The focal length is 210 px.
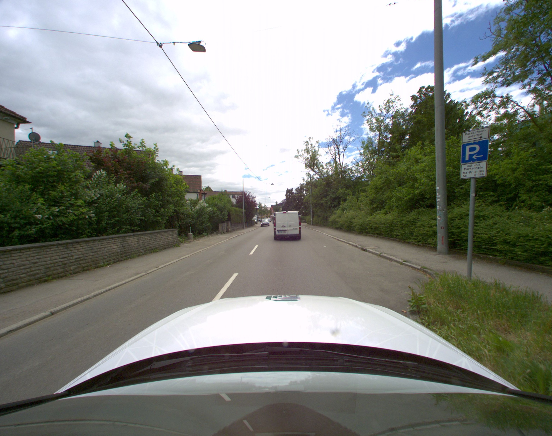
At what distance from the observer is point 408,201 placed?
1018 cm

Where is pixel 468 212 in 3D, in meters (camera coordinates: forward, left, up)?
(6.92, -6.32, 0.13)

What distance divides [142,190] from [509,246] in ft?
45.2

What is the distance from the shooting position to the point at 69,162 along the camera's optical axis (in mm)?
7138

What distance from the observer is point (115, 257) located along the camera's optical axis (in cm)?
737

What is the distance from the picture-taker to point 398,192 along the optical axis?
11.2 metres

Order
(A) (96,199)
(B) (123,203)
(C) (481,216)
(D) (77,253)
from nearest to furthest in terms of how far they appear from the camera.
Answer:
1. (D) (77,253)
2. (C) (481,216)
3. (A) (96,199)
4. (B) (123,203)

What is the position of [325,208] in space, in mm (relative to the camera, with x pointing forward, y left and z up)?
(27601, -6103, 1082)

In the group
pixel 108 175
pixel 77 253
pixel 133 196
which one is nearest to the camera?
pixel 77 253

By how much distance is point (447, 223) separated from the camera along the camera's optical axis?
7.18 metres

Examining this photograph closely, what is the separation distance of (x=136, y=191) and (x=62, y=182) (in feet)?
9.72

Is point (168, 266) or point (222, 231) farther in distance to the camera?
point (222, 231)

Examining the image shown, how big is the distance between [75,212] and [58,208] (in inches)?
16.1

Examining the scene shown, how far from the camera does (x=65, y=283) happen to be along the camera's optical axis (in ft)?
18.0

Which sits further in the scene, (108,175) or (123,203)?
(108,175)

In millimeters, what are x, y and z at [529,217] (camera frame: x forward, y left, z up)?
(5620, -6790, -11)

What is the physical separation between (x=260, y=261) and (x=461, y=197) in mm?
8343

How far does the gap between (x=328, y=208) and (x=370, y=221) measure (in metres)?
11.7

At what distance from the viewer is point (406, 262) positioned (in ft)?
21.8

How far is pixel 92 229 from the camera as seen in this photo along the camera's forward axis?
811 centimetres

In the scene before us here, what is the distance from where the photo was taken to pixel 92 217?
7.73 m

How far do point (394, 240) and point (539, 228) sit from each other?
589cm

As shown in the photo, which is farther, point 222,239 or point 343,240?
point 222,239
